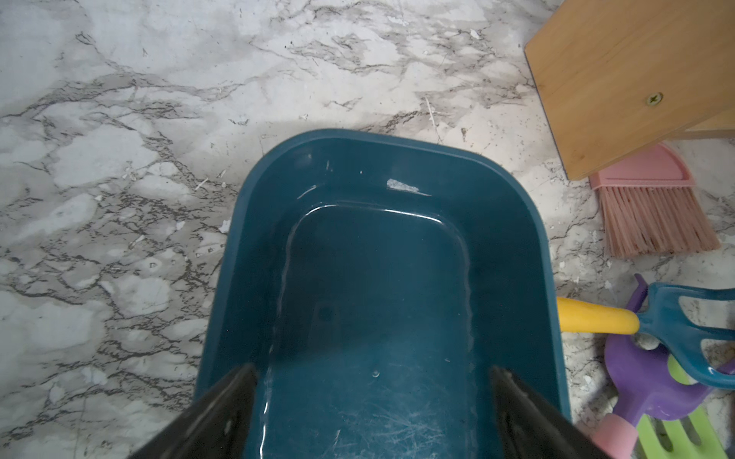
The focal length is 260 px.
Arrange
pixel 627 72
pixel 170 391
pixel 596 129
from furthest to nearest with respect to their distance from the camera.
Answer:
pixel 596 129
pixel 627 72
pixel 170 391

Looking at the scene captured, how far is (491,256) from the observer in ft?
0.582

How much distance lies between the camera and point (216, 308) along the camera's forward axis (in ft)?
0.359

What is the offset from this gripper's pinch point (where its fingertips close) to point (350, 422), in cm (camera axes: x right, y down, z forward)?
(-1.3, 5.8, 6.3)

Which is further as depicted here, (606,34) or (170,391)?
(606,34)

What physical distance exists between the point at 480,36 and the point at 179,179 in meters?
0.314

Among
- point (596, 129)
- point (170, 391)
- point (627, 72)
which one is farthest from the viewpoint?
point (596, 129)

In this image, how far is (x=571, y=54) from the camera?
0.766 feet

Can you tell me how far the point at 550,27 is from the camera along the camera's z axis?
0.820ft

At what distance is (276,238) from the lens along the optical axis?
16.6 centimetres

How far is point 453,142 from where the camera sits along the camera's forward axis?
233 mm

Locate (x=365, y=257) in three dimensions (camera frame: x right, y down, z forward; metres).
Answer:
(-0.004, 0.016, 0.185)

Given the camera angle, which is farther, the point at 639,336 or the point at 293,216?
the point at 639,336

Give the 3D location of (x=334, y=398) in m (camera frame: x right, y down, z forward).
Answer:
(-0.023, 0.096, 0.160)

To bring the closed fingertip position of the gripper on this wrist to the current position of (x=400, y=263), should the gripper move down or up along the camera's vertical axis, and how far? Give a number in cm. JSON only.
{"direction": "up", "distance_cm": 3.0}

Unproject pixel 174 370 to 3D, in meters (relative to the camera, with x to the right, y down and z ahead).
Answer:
(-0.117, 0.076, 0.153)

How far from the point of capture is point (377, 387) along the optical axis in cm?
16.6

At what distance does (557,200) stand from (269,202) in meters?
0.246

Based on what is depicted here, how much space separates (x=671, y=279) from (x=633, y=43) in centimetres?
19.7

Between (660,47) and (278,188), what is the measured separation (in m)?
0.276

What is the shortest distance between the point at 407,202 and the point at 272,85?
14.6 cm

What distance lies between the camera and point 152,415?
5.73 inches

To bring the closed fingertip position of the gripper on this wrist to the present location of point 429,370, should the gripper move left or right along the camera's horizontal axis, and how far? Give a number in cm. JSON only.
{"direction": "right", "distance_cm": 3.9}

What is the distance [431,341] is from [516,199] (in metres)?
0.103

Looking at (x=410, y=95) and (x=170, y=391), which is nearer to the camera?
(x=170, y=391)

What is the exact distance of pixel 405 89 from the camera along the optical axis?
238mm

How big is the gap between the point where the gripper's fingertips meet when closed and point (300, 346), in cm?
8.4
